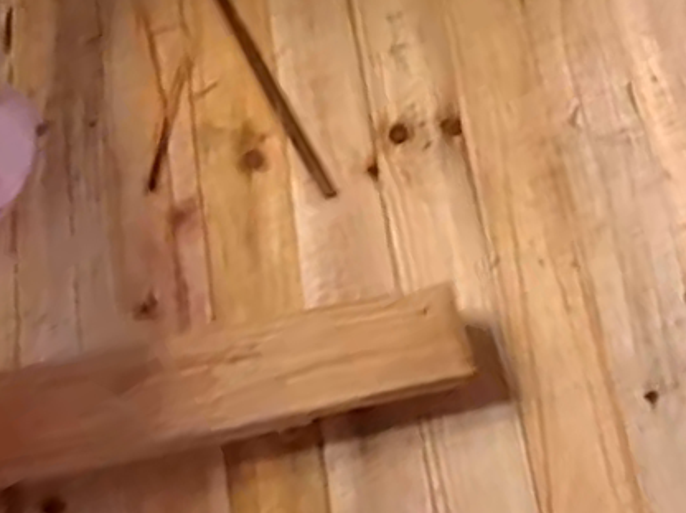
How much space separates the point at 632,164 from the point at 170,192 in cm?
21.4

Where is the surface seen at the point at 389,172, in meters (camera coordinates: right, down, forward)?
(0.022, -0.039, 0.456)

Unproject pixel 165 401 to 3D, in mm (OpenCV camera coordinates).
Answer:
(-70, 57, 395)

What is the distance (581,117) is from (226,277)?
7.13 inches

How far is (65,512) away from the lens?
41.6 centimetres

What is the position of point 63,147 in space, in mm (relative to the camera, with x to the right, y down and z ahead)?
(-131, -52, 474)

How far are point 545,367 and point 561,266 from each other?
4.7 cm

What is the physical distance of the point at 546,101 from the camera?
0.460m

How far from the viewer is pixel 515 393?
41.5cm

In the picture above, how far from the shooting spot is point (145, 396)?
0.395 metres

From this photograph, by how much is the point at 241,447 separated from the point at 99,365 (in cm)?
6.9

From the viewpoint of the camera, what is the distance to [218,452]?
1.377 feet

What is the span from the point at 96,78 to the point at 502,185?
0.665ft

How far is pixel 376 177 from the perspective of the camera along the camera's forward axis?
45.6 cm

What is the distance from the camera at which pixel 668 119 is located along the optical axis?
0.450m

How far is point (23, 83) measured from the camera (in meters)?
0.486

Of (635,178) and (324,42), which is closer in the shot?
(635,178)

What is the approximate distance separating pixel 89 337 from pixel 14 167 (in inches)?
3.34

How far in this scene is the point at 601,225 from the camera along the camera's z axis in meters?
0.435
